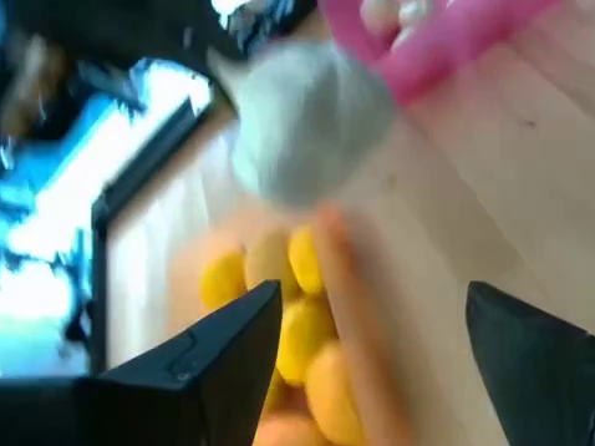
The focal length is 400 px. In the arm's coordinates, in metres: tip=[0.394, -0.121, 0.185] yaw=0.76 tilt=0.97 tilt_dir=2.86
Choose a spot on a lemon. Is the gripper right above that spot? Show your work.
Lemon: at (308, 325)
Spot straight below the gripper: (541, 365)
Offset right in the image: about -0.150 m
Offset up in the image: about 0.035 m
Image right, in the arm's axes = (cos(yaw), sin(yaw)) = (cos(0.76), sin(0.76)) = (0.725, 0.689)
Image up, in the arm's axes = (-sin(yaw), cos(yaw)) = (-0.689, 0.725)
Move = offset right * image right + offset up * image up = -0.150 * (0.725, 0.689) + 0.035 * (-0.689, 0.725) = (-0.133, -0.078) m
Target = tip + move = (0.394, -0.121) + (-0.133, -0.078) = (0.261, -0.199) m
Length of the move = sqrt((-0.133)^2 + (-0.078)^2) = 0.154 m
Lined up (within 0.02 m)? 0.154 >= 0.02, so no
